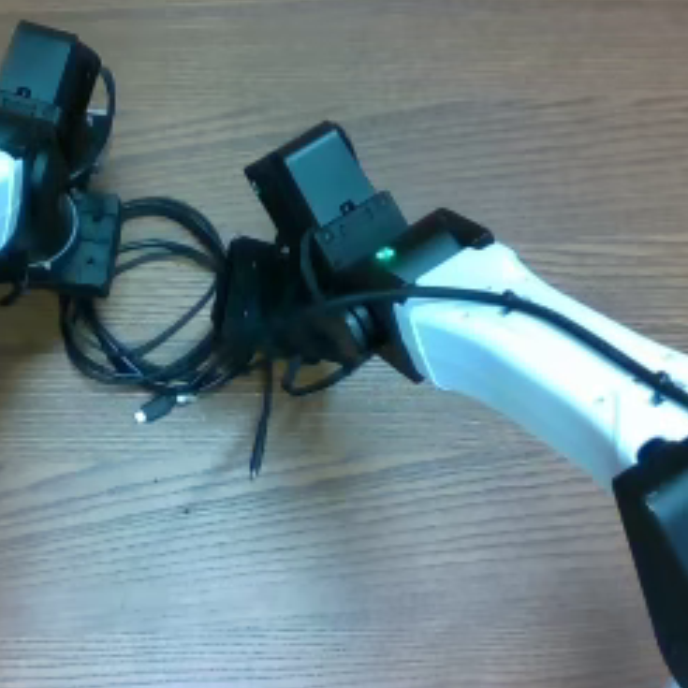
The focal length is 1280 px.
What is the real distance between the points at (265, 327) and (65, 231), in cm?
14.0
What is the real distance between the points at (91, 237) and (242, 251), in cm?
10.7
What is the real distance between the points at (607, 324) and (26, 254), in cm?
38.0
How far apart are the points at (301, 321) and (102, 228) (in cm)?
16.0
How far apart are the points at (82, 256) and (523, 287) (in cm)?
33.8
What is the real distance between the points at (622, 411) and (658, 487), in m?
0.049
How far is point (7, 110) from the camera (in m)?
0.693
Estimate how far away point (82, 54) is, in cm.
77.5
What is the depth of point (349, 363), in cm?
83.1
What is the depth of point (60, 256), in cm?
83.3
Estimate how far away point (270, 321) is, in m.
0.800
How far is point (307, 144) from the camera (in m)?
0.698
